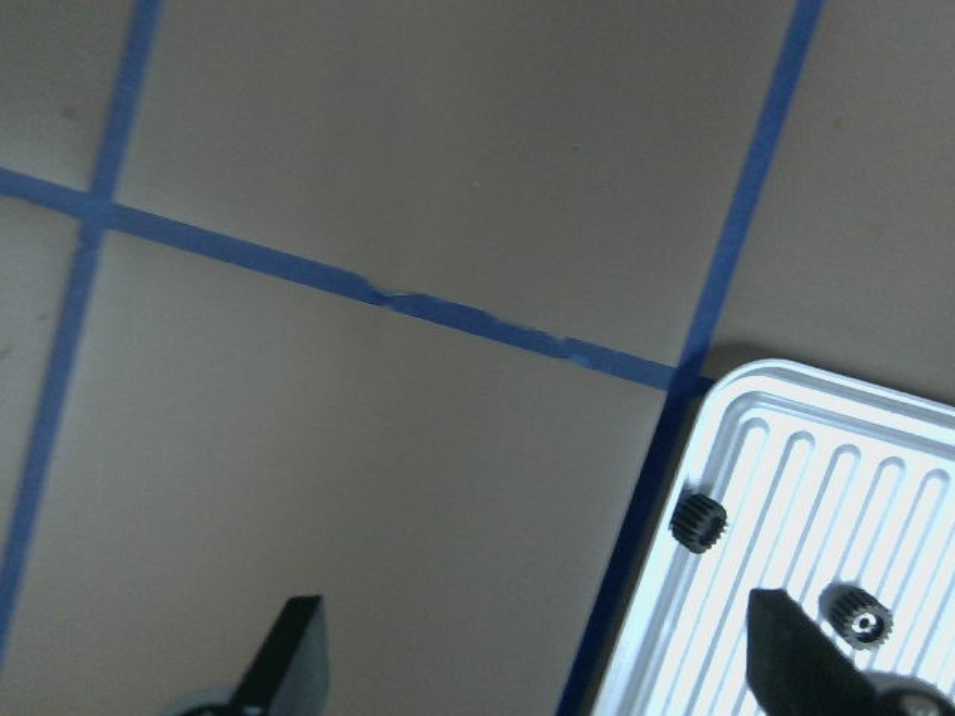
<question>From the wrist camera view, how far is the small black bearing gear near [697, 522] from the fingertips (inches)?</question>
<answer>5.1 inches</answer>
